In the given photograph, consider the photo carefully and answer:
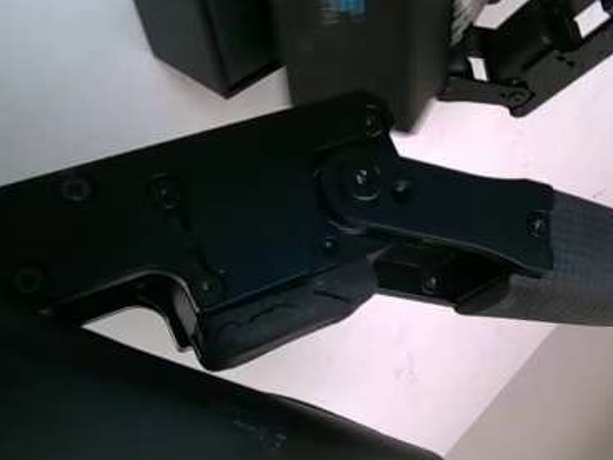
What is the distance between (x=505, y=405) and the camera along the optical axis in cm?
73.2

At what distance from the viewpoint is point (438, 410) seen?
0.605 m

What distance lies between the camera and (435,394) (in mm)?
570

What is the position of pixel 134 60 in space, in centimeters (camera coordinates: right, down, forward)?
(-5.4, -5.4, 22.6)

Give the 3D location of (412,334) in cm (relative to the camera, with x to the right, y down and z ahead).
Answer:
(7.7, 7.6, 46.9)

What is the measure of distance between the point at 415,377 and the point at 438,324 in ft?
0.171

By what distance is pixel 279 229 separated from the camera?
3.25 inches

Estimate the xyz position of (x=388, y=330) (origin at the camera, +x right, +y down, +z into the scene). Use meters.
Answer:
(0.056, 0.068, 0.438)

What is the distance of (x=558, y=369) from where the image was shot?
75.6 centimetres

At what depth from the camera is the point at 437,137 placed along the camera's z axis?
1.218 feet

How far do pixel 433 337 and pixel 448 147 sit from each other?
178 mm

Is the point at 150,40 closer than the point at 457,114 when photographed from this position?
Yes

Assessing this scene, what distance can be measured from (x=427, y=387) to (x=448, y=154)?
0.788ft

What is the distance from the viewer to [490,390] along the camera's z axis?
705 mm

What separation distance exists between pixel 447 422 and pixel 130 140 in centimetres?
50.5

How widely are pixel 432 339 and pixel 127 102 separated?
0.335 m

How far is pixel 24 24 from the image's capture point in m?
0.198

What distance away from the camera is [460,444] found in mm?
716

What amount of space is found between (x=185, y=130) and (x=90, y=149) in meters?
0.036

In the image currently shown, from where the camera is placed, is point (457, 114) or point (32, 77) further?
point (457, 114)
